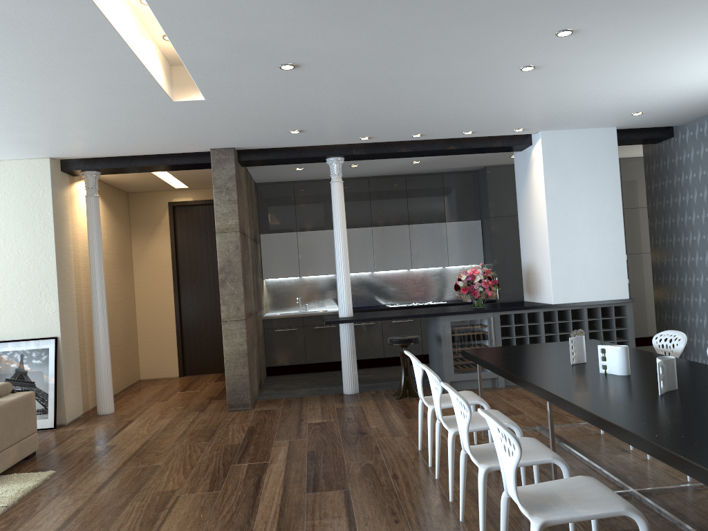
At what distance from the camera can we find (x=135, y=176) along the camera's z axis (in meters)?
8.42

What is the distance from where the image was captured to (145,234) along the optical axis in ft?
32.1

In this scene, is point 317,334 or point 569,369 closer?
point 569,369

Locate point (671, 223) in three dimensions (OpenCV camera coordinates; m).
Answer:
(4.07, -0.54, 7.88)

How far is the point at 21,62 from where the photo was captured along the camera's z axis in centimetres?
403

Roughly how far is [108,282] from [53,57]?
510cm

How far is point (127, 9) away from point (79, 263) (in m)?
4.42

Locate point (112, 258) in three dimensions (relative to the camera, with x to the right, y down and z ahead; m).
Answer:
(-3.47, -0.10, 8.81)

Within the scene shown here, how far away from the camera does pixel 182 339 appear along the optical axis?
9.90 metres

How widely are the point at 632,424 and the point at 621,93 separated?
4187 millimetres

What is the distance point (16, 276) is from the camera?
22.4ft

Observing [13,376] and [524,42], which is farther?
[13,376]

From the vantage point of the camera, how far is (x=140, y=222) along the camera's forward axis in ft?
32.1

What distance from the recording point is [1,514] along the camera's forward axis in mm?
4143

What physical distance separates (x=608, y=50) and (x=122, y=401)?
6924mm

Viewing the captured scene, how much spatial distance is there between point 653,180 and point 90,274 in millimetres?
7317

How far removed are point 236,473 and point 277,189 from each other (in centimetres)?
576

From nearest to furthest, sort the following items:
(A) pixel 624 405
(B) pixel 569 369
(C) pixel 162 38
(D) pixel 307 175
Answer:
1. (A) pixel 624 405
2. (B) pixel 569 369
3. (C) pixel 162 38
4. (D) pixel 307 175

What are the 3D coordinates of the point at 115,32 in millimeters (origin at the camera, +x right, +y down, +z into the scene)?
(-1424, -1391, 3666)

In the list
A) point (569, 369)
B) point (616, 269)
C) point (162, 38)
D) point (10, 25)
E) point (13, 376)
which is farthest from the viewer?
point (616, 269)

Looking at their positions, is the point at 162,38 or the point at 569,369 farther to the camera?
the point at 162,38

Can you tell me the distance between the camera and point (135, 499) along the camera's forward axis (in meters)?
4.26

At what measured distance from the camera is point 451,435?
384 cm
